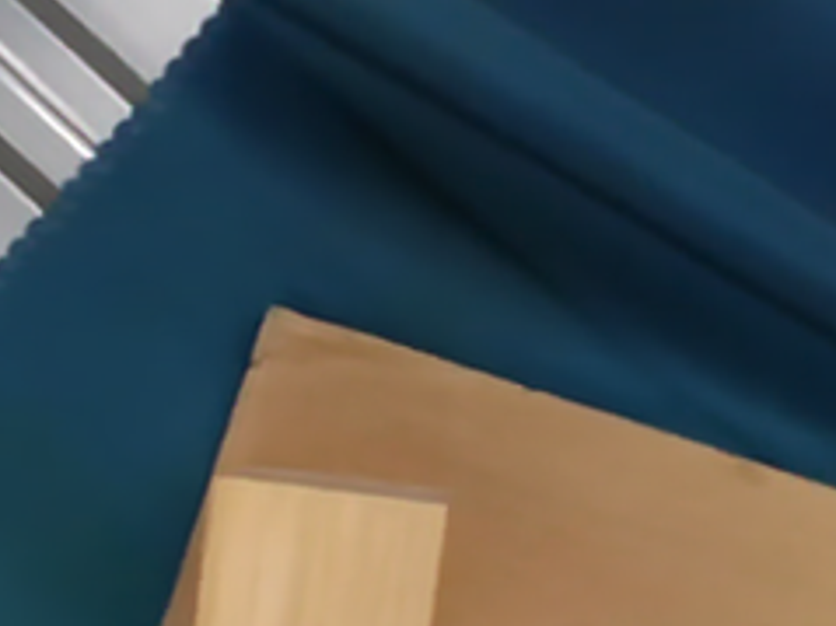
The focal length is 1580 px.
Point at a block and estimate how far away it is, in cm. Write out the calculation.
Pixel: (323, 554)
Edge pixels: (199, 587), (432, 618)
Size in pixels = sqrt((432 - 199)**2 + (618 - 587)**2) = 235 px
Real size ~ 5.9 cm
Distance from the camera = focal length * real size / size in pixels = 1580 * 5.9 / 235 = 39.7 cm
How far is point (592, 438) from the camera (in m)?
0.450
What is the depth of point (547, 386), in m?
0.454
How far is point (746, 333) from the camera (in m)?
0.443
